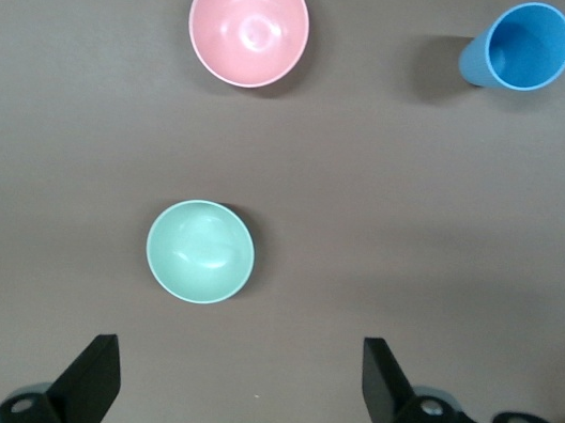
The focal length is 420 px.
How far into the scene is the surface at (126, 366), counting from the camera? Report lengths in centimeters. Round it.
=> About 61 centimeters from the camera.
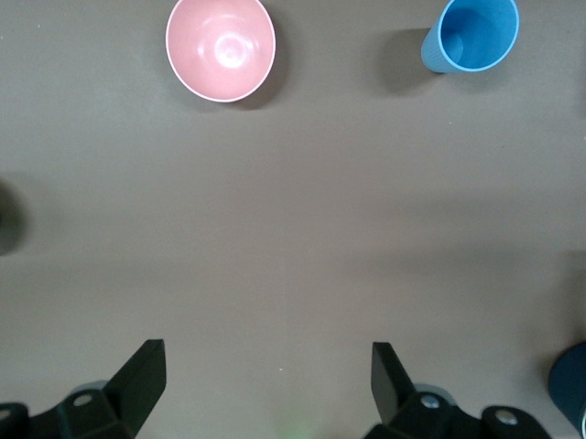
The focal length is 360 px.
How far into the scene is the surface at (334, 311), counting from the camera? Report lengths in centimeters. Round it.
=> About 57 centimeters from the camera.
